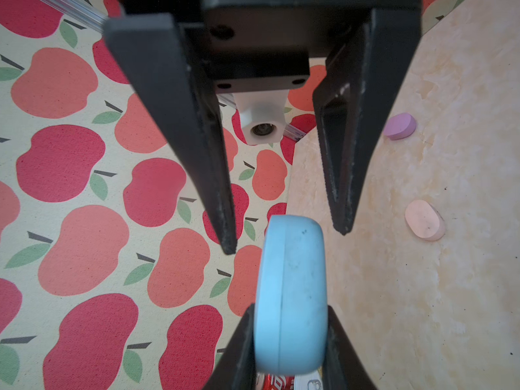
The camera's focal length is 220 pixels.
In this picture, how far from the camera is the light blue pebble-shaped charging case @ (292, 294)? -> around 8.1 cm
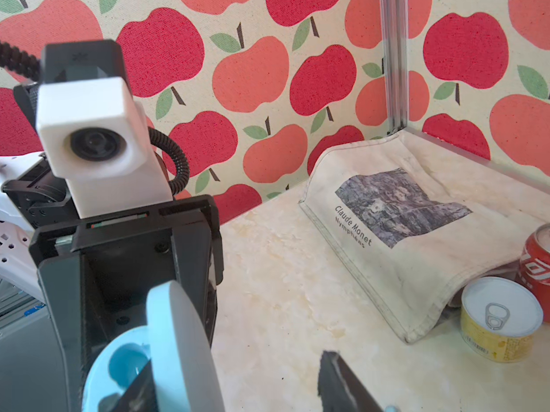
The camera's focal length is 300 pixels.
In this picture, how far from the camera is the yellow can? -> around 35.3 cm
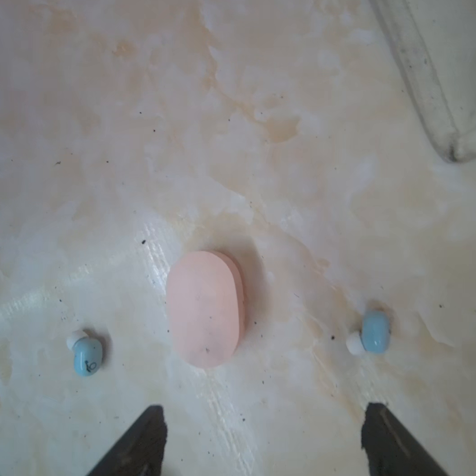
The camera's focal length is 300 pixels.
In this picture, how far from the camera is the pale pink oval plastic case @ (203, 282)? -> around 16.4 cm
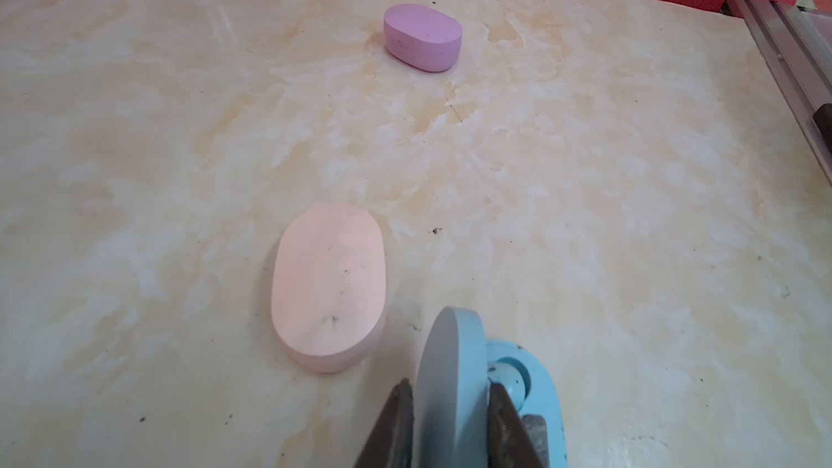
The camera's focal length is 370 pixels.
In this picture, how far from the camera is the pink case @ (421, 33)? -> around 25.6 cm
